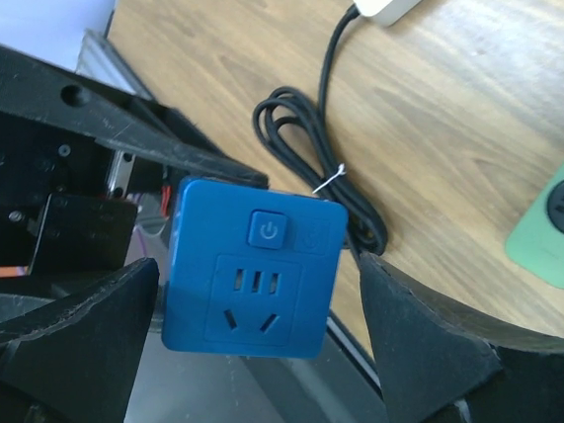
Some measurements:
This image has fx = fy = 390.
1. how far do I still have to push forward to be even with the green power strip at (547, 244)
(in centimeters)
5.0 centimeters
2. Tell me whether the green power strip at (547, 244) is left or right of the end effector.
Right
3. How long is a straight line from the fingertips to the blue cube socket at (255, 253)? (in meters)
0.016 meters
